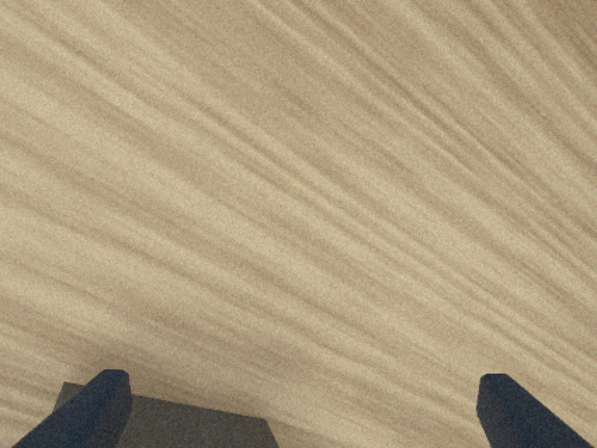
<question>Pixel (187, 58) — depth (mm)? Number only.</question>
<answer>158</answer>
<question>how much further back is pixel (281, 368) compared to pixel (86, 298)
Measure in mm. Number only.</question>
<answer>34</answer>
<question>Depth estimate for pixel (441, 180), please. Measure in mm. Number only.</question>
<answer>204</answer>
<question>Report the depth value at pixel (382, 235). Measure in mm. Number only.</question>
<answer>201</answer>
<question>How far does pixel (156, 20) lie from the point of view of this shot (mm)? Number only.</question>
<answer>152</answer>
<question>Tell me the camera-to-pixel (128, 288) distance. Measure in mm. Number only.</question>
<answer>171</answer>
